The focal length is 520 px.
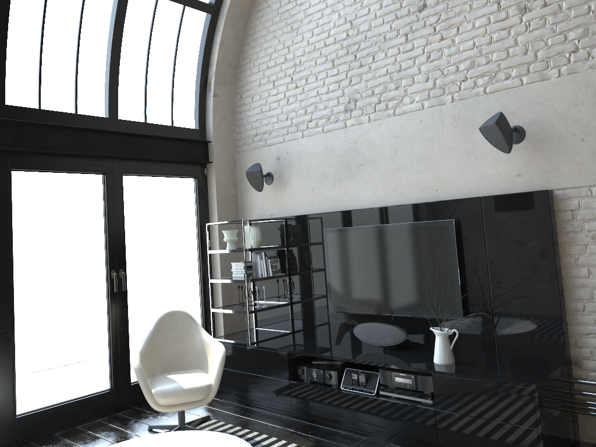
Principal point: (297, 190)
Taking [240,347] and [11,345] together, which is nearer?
[11,345]

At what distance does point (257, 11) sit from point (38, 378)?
16.8 ft

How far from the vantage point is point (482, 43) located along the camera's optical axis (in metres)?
4.01

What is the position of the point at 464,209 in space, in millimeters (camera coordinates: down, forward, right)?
(149, 3994, 1288)

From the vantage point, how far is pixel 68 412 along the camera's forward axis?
4436 millimetres

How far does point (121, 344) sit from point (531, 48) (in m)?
4.33

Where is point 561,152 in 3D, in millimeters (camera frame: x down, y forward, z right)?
(-261, 3611, 1851)

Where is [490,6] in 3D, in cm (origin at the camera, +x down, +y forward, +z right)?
(-142, 398, 149)

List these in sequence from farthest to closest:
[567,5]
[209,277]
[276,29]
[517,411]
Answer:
1. [276,29]
2. [209,277]
3. [567,5]
4. [517,411]

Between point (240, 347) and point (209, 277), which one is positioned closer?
point (240, 347)

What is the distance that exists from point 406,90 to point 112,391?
3803mm

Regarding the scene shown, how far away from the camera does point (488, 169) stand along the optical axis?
3.96m

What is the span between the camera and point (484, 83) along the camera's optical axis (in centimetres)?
399

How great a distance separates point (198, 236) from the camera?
5.66 meters

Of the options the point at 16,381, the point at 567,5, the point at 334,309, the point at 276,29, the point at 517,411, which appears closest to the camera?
the point at 517,411

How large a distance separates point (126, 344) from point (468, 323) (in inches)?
123

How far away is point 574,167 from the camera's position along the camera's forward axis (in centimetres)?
356

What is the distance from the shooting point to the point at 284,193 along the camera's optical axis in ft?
17.8

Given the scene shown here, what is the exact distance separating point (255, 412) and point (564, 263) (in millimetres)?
2823

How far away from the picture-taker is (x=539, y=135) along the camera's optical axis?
3.71 meters

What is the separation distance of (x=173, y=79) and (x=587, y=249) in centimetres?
422

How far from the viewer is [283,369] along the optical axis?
4432 mm

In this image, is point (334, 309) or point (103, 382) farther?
point (103, 382)
